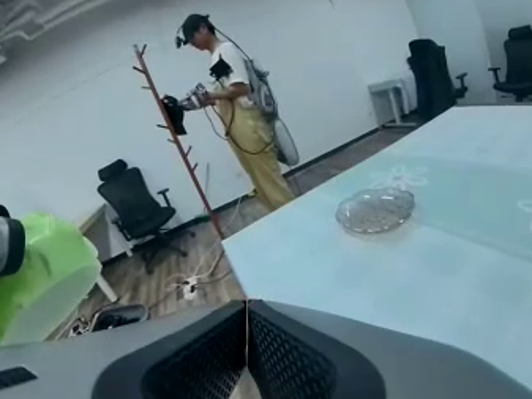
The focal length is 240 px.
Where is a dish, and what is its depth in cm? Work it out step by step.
Position in the image: (376, 208)
Edge pixels: (336, 214), (415, 206)
Size in the image = sqrt((415 - 336)^2 + (214 - 206)^2) = 79 px
Actual size: about 16.3 cm
Depth = focal length * actual size / size in the image = 240 * 16.3 / 79 = 49.5 cm
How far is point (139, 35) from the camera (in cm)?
249.4
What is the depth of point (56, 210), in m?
2.582
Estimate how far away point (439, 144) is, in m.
0.641
